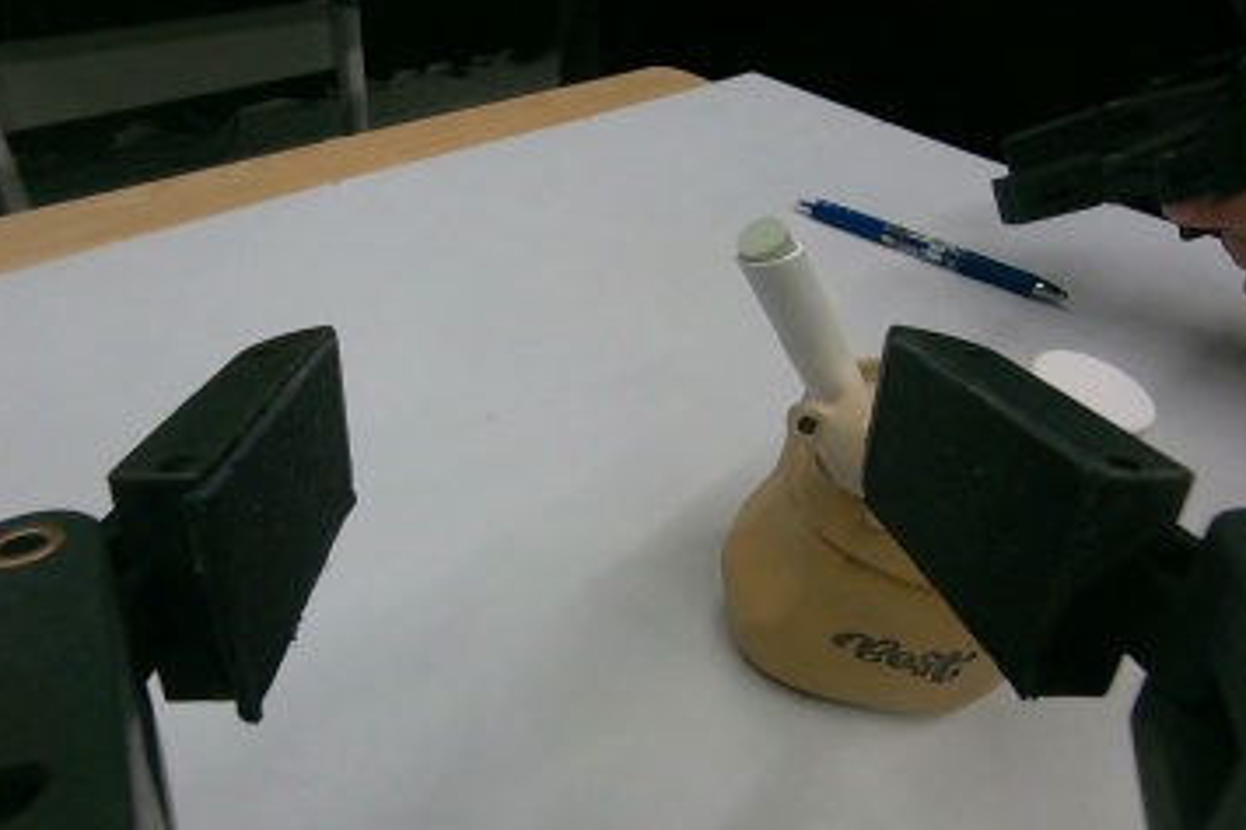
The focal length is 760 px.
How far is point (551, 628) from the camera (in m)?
0.23
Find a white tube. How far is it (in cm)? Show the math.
Position in the image: (775, 264)
Edge pixels: (770, 323), (823, 297)
Size in the image = √((823 - 770)² + (323 - 297)²) = 59 px
Actual size ≈ 1.2 cm
Distance = focal length × actual size / size in the image = 760 × 1.2 / 59 = 15.5 cm
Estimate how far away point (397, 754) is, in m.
0.20
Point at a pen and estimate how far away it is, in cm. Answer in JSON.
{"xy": [852, 222], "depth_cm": 43.6}
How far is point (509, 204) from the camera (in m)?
0.44
